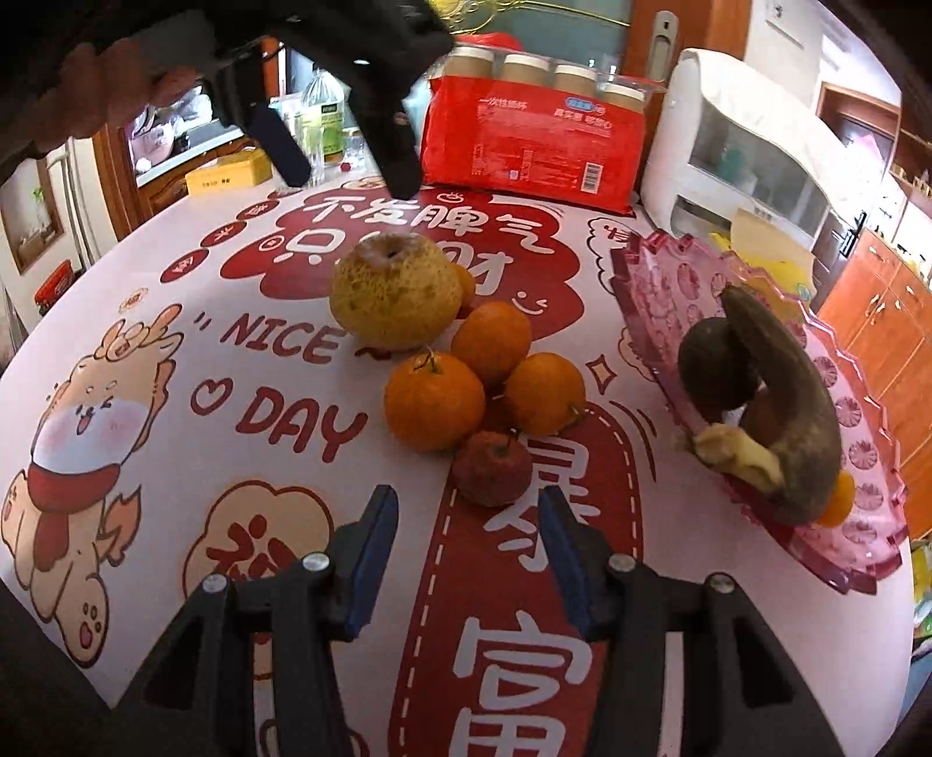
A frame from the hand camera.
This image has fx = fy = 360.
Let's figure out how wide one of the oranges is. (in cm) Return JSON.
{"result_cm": 4.4}
